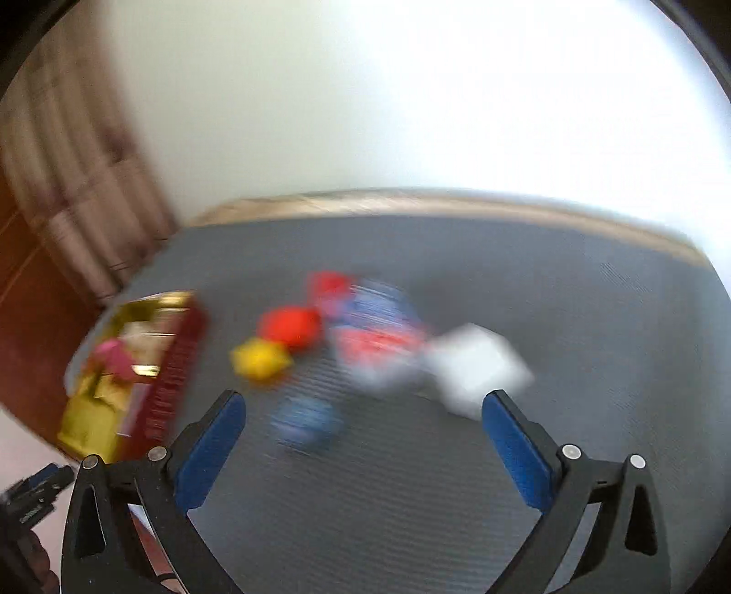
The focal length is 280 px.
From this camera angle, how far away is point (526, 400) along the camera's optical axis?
0.181 meters

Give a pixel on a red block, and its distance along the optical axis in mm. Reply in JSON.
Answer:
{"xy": [290, 326], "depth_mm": 272}

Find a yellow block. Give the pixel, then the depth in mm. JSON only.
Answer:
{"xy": [261, 359], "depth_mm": 249}

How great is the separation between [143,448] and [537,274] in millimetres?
460

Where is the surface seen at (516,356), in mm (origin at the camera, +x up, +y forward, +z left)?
(-42, 208, -124)

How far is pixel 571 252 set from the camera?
0.895 feet

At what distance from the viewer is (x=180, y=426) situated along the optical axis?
0.229 meters

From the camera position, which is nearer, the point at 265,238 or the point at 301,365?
the point at 301,365

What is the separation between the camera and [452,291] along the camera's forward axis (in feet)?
0.906

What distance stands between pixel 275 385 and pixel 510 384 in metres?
0.202

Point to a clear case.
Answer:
(379, 338)

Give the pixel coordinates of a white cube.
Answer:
[475, 366]

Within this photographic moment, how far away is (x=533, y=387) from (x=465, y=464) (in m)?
0.080

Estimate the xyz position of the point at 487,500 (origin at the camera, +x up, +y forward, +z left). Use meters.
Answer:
(-0.126, 0.139, -0.079)

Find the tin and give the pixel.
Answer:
(137,366)

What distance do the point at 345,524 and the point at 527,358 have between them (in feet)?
0.616

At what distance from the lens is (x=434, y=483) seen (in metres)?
0.158

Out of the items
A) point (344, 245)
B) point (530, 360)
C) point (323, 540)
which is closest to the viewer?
point (323, 540)

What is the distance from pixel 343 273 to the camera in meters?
0.338

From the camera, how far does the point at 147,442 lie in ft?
0.684

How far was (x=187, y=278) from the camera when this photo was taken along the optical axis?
445 mm

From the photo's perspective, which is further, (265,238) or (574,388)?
(265,238)
